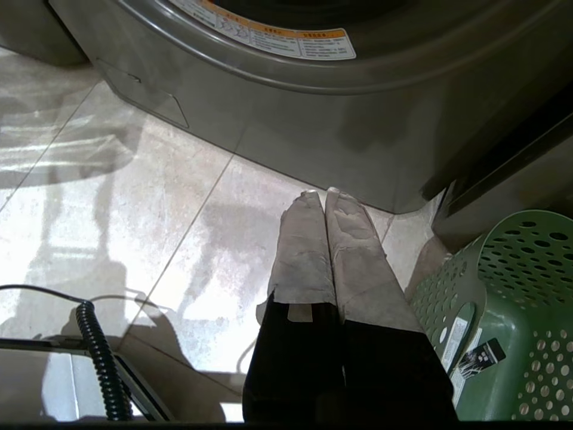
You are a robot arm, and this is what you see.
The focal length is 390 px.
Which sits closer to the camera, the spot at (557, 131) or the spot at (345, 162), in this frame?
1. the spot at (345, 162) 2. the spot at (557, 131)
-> 2
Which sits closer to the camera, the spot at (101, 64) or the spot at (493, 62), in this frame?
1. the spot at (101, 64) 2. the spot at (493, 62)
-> 2
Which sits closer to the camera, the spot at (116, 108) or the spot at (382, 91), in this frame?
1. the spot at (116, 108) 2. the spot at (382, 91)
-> 2
